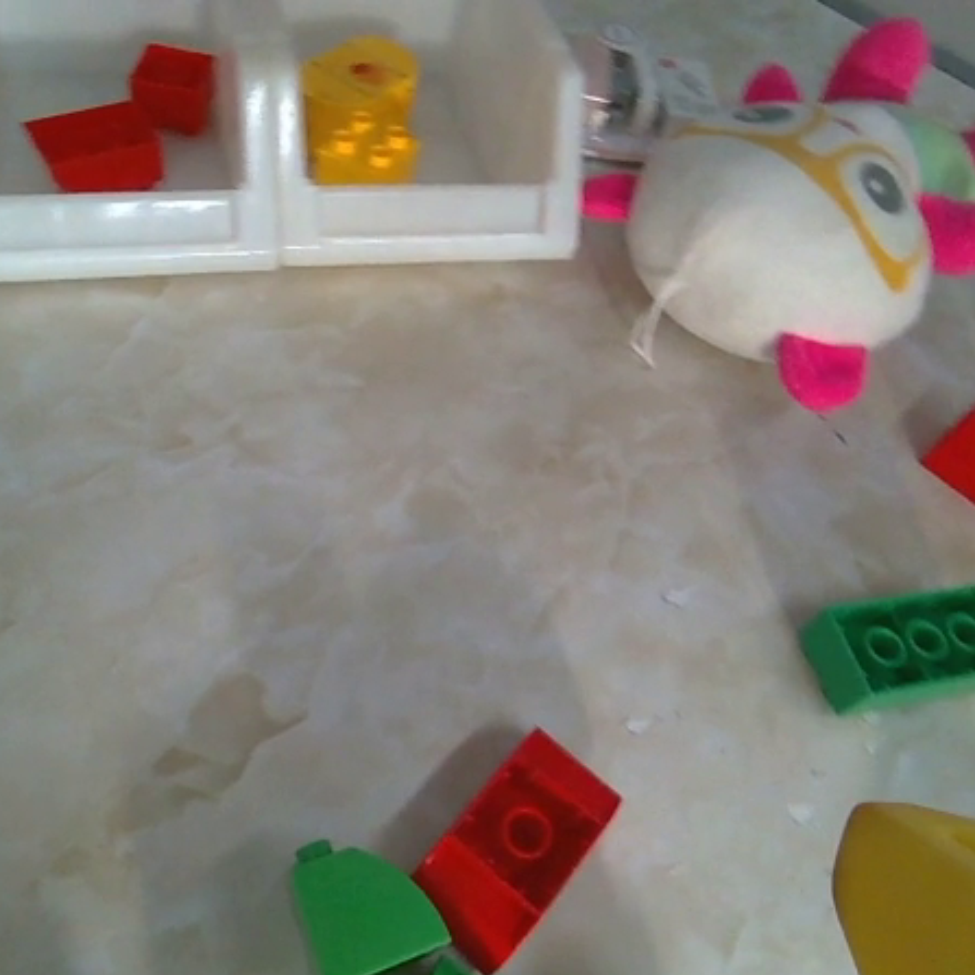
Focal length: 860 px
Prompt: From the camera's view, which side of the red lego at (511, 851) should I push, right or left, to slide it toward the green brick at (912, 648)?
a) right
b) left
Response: b

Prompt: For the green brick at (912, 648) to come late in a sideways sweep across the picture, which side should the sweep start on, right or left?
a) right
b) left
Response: b

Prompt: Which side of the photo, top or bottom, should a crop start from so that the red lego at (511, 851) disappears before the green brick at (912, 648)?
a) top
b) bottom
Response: b

